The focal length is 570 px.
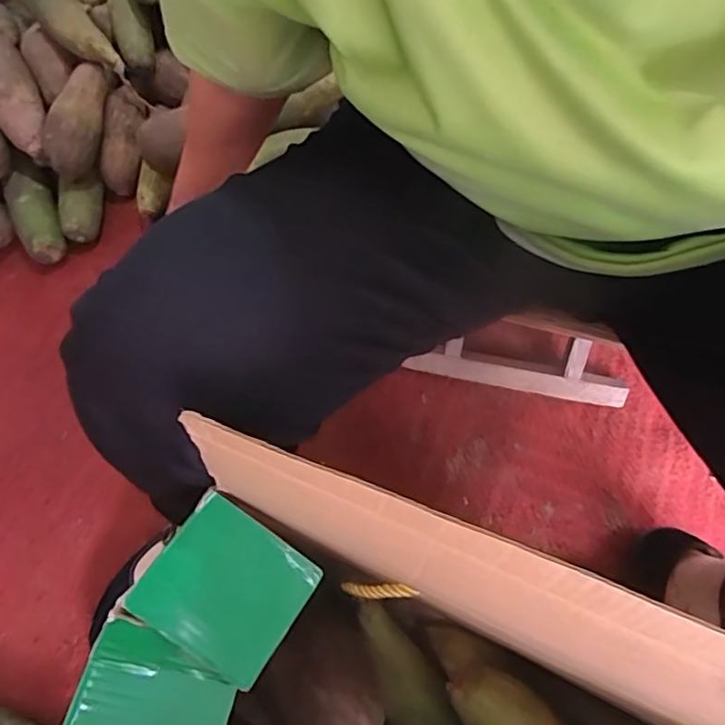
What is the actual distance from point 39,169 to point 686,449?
898 mm

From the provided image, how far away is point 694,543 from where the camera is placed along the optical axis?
545 mm

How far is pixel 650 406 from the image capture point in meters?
0.677

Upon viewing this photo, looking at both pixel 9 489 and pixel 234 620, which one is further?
pixel 9 489

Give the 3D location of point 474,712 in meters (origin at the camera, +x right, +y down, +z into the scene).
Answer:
(0.071, 0.222, 0.369)

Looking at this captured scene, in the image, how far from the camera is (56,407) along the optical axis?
0.689 meters

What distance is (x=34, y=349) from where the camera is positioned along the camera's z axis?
0.732m

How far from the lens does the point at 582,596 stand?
187mm

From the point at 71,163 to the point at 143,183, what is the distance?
0.291ft

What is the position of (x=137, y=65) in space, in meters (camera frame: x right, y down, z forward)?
(-0.309, -0.407, 0.758)

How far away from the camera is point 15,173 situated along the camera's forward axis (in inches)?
29.56

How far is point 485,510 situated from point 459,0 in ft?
1.710

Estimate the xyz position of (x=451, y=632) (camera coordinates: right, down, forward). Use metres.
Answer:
(0.071, 0.216, 0.464)

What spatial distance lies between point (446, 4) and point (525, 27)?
3.1 centimetres

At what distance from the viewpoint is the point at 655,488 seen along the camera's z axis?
637mm

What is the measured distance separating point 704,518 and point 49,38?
1.003 m

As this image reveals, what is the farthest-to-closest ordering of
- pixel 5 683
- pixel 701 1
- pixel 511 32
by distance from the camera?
pixel 5 683 > pixel 511 32 > pixel 701 1

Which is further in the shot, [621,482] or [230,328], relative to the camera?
[621,482]

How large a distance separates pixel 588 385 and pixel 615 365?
0.207 ft

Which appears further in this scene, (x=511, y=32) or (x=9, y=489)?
(x=9, y=489)

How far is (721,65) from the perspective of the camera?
0.194 meters

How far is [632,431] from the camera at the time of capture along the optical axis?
663 millimetres

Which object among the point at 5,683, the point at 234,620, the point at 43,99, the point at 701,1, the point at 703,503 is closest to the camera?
the point at 701,1
